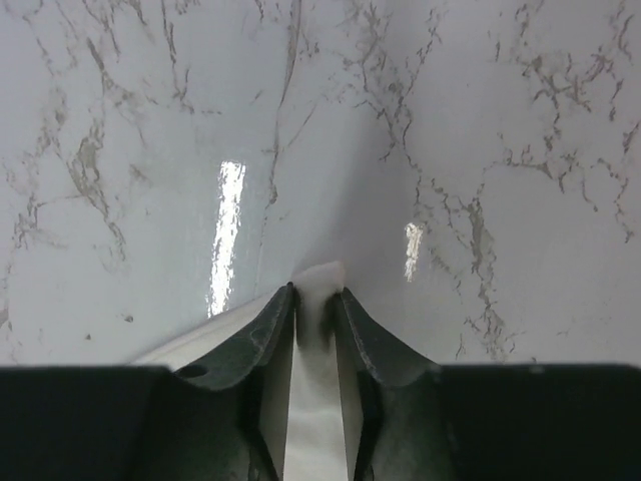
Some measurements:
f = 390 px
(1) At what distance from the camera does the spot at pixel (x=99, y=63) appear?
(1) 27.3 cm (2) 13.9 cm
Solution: (2)
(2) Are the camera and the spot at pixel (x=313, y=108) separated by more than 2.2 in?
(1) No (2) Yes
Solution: (2)
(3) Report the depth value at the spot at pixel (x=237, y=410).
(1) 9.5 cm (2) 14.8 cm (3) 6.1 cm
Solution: (3)
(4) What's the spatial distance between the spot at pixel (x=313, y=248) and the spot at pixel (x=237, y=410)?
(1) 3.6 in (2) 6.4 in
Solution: (1)
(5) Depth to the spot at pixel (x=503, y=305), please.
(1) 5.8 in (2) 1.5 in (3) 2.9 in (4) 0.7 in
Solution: (1)
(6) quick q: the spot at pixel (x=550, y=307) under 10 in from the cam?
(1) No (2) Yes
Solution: (2)
